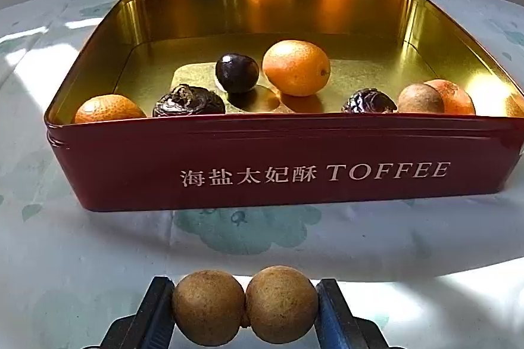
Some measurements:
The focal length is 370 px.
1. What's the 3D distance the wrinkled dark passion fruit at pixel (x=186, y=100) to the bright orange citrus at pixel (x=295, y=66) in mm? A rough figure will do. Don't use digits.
Sixty-seven millimetres
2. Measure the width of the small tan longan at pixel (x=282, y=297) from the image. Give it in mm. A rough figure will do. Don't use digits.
Twenty-one millimetres
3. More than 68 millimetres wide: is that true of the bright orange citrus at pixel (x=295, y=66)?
No
